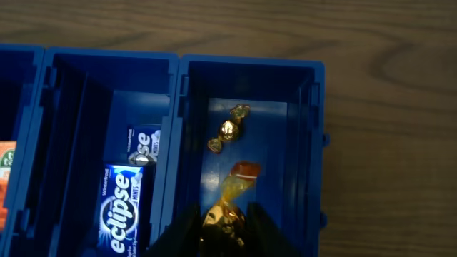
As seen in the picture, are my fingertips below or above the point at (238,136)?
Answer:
Below.
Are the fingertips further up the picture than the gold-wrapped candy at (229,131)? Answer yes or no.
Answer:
No.
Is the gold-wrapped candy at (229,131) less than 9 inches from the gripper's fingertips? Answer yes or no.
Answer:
Yes.
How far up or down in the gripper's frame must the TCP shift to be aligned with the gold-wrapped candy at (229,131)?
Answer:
Down 1.3 inches.
